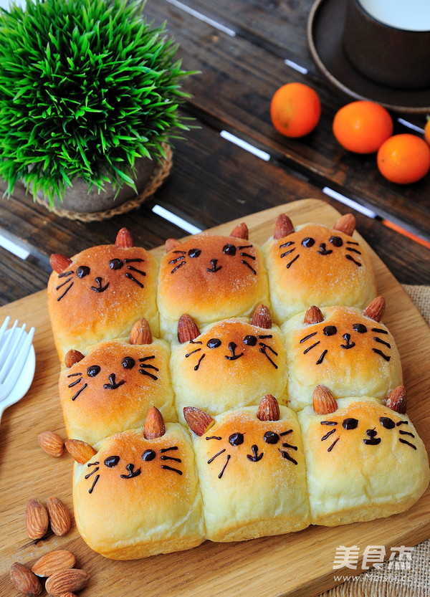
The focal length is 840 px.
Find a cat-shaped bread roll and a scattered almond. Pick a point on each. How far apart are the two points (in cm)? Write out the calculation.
Cat-shaped bread roll: pixel (137, 492), depth: about 41.5 cm
Scattered almond: pixel (54, 562), depth: about 43.8 cm
Difference across the image: about 6.2 cm
Depth difference = 43.8 - 41.5 = 2.3 cm
Straight-line distance = sqrt(difference across the image^2 + depth difference^2) = sqrt(6.2^2 + 2.3^2) = 6.6 cm
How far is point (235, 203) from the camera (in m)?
0.59
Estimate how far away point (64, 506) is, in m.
0.46
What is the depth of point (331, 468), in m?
0.42
